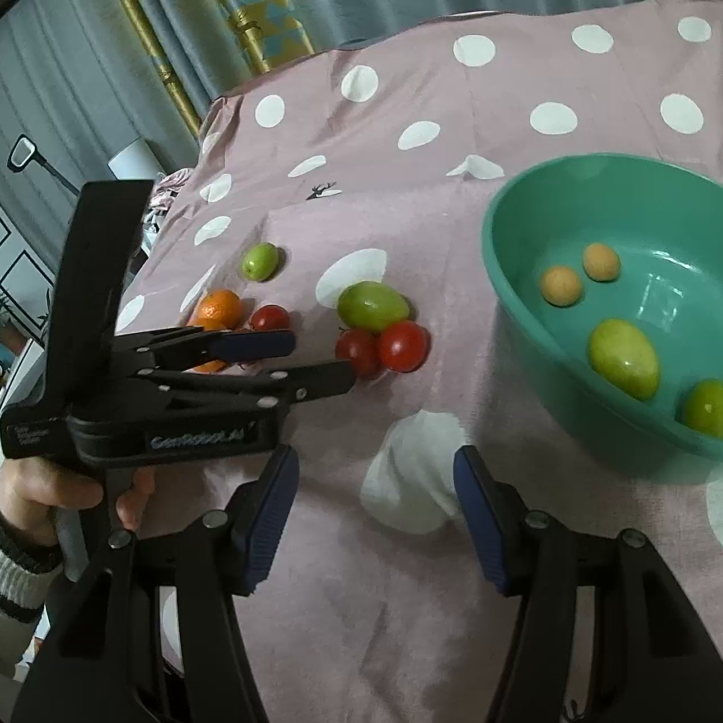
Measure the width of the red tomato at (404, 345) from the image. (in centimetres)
Approx. 2.9 cm
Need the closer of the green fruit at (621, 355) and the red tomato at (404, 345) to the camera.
The green fruit
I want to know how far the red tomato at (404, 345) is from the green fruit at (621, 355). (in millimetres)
Approx. 117 mm
